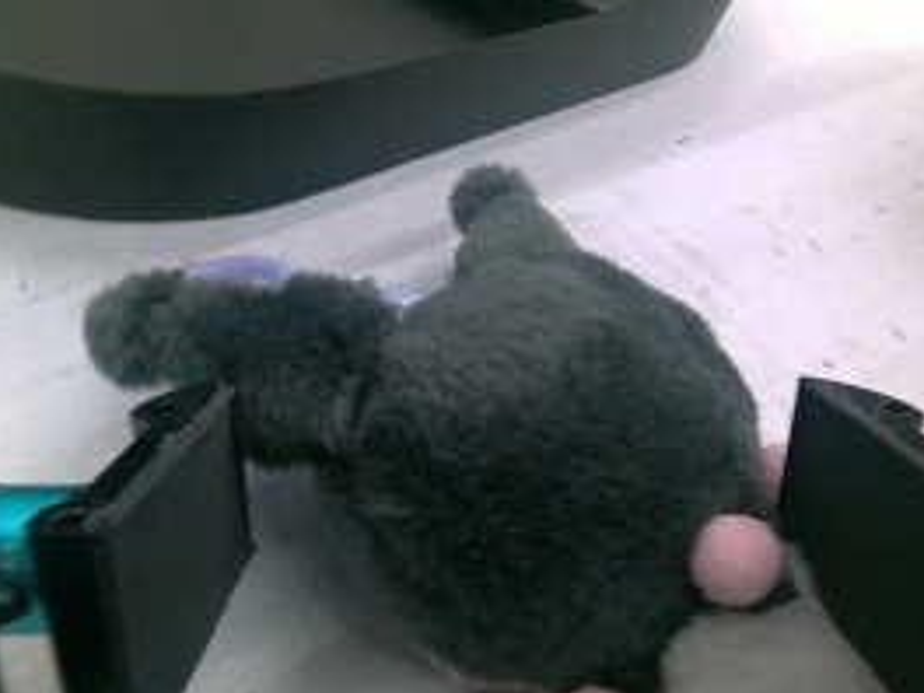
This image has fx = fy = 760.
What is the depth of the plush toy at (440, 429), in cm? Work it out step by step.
True span ≈ 4.9 cm
Edge pixels: (358, 527), (591, 252)
Apparent span = √((591 - 358)² + (527 - 252)²) = 360 px
Depth = focal length × true span / apparent span = 760 × 4.9 / 360 = 10.3 cm
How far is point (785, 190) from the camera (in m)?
0.24
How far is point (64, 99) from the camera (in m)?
0.13
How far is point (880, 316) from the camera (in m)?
0.21
